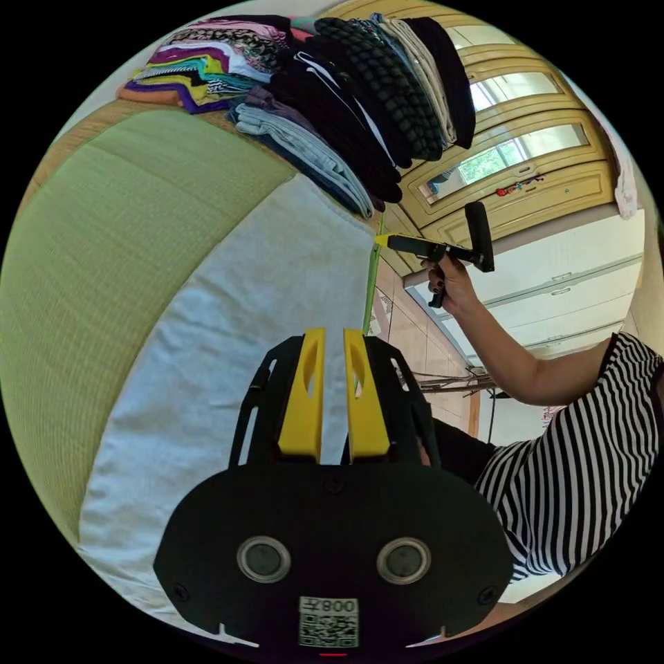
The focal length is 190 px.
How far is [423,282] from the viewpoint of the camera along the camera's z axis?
1584mm

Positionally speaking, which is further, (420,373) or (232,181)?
(420,373)

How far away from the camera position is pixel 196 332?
0.169m

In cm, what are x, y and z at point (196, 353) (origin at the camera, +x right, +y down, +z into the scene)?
(-14.0, 1.6, 16.5)

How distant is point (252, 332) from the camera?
0.674ft

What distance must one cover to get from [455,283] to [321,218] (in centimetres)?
26.4

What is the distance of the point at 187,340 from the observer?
16.1 cm

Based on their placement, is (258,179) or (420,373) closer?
(258,179)

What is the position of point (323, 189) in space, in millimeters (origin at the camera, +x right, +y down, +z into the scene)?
(-30, -340, 370)

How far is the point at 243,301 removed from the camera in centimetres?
20.6

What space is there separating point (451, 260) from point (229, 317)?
32.9 cm

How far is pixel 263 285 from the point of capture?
22.6cm

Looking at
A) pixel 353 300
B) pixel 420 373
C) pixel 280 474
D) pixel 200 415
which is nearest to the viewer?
pixel 280 474

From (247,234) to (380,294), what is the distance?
51.77 inches

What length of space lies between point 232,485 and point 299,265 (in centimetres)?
26.8

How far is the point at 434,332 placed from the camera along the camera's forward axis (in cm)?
208.5

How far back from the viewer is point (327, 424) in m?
0.239

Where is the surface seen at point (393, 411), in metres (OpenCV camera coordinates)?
(0.023, 0.030, 0.074)

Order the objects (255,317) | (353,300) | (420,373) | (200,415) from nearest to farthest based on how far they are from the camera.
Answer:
(200,415) < (255,317) < (353,300) < (420,373)

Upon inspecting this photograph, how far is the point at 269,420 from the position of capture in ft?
0.228

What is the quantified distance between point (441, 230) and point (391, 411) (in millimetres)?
1510

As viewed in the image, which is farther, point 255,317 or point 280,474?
point 255,317

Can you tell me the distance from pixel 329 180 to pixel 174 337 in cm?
42.9
